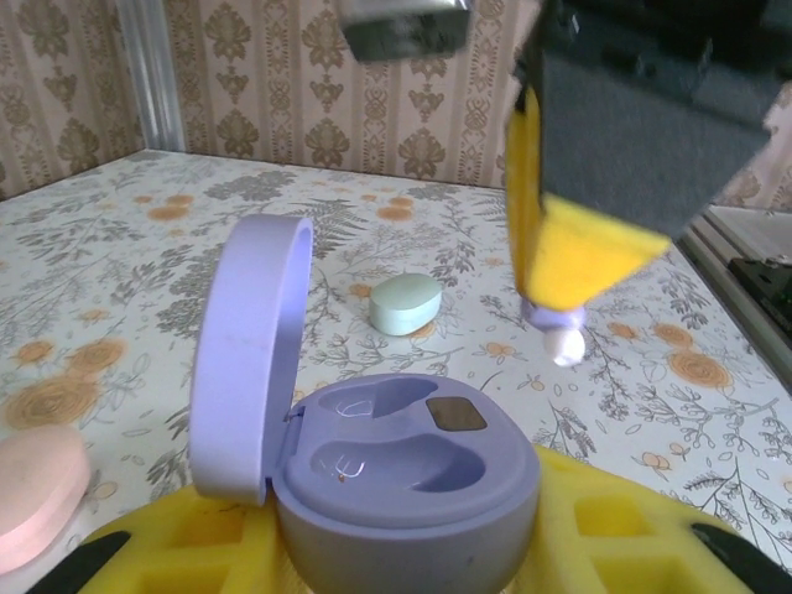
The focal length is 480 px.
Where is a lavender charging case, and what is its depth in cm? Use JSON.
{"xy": [389, 512], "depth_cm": 5.5}
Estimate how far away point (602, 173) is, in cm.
12.0
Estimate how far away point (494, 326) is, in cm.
35.7
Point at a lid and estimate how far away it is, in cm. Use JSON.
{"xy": [254, 314], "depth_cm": 5.2}
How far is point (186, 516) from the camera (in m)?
0.066
